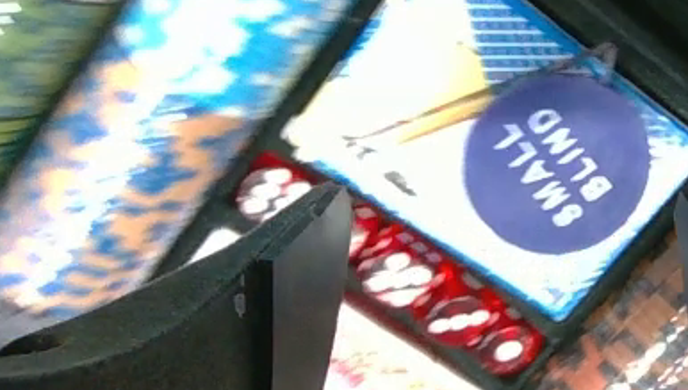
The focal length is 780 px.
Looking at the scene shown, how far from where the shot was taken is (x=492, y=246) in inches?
8.12

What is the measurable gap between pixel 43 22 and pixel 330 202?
0.283 ft

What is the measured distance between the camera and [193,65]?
179 millimetres

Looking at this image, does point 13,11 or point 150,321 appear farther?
point 13,11

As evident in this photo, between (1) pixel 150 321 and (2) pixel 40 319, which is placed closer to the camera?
(1) pixel 150 321

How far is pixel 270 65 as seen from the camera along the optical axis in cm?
18.1

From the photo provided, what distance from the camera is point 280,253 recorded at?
0.112 metres

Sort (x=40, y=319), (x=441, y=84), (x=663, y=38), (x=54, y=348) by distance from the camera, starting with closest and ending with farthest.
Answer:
(x=54, y=348)
(x=663, y=38)
(x=441, y=84)
(x=40, y=319)

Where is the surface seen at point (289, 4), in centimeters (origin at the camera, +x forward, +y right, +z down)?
(17.2, -1.1, -4.2)

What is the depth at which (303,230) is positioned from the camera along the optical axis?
122 mm

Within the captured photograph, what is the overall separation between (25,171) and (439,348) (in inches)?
4.51

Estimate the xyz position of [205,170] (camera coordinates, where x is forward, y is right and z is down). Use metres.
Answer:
(0.197, -0.032, -0.006)

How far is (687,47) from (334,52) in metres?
0.086

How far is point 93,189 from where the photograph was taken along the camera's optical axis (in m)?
0.194

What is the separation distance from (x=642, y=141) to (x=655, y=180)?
1.6cm

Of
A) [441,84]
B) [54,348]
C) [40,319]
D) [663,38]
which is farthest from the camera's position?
[40,319]

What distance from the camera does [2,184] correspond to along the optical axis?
216 mm

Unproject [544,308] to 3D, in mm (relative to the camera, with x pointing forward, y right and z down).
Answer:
(215, 56, 32)

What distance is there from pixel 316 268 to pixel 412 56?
7.8 cm

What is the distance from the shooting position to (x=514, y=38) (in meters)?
0.184

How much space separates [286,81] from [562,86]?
66 millimetres

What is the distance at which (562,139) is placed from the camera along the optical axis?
7.23 inches

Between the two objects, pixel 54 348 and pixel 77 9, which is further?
pixel 77 9
